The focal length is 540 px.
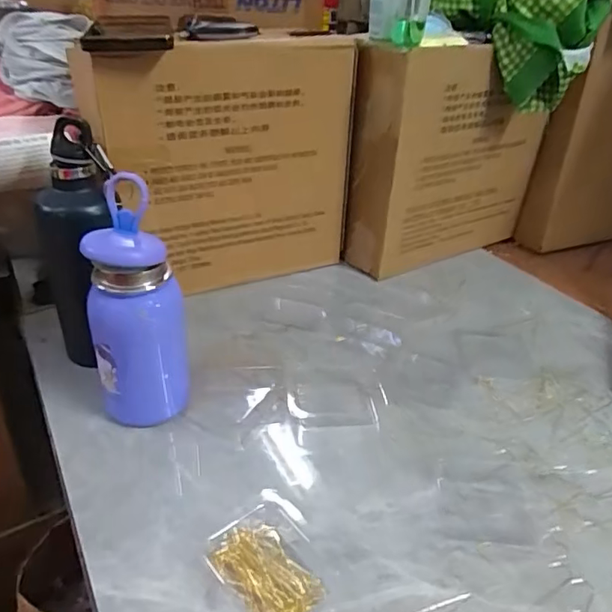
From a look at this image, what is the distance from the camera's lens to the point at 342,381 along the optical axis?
522 millimetres

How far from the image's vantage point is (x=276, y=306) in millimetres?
637

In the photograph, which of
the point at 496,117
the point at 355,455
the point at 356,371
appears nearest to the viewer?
the point at 355,455

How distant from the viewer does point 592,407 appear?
1.687 feet

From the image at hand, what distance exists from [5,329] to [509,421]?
1032 mm

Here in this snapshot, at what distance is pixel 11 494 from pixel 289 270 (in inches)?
18.69

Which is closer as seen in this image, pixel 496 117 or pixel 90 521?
pixel 90 521

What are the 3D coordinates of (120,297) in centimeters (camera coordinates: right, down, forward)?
(-13.6, -0.6, 39.3)

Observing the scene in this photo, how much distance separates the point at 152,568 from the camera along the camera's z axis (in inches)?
13.89

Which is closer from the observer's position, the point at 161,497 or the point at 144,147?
the point at 161,497

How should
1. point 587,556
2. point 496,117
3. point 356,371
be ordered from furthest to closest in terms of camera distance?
point 496,117 > point 356,371 > point 587,556

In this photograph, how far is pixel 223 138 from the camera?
0.582m

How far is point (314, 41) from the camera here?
591mm

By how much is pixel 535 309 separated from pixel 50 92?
0.635 meters

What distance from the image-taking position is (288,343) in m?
0.577

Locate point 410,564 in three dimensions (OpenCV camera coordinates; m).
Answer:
(0.071, 0.175, 0.365)

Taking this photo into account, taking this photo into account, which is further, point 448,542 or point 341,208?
point 341,208

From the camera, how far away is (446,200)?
2.301 ft

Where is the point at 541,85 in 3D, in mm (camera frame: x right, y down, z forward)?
(270, -253, 613)

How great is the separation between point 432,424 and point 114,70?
0.445 metres

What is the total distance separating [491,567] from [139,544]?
0.241m

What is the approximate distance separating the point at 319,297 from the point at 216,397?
0.208 metres

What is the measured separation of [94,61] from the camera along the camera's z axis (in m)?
0.498
